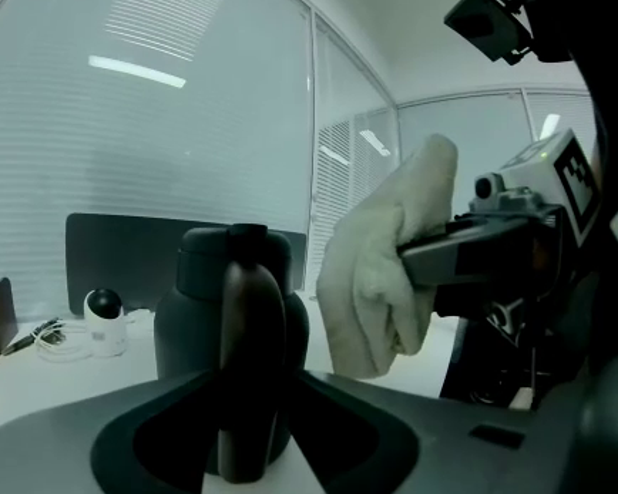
Estimate depth: the spot at pixel <107, 256>. Use cm. No need to be exact.

36 centimetres

Estimate depth: the spot at pixel <388, 170>. Use cm. No need to be exact.

172 centimetres

Estimate depth: the spot at pixel <88, 234>. Use cm. No need to be exact.

32 centimetres

Estimate depth: the spot at pixel <107, 348>. Use cm. No need to be exact.

23 centimetres

Estimate depth: the spot at pixel <385, 154>. Use cm. No need to be exact.

167 centimetres

Estimate depth: the spot at pixel <74, 306>. Use cm. No need to be exact.

29 centimetres

Depth estimate for the spot at pixel <137, 245>, please. Use cm. No need to be exact.

41 centimetres

How far from the spot at pixel <74, 306> is the spot at pixel <388, 170>? Use cm. No need to be exact.

199 centimetres

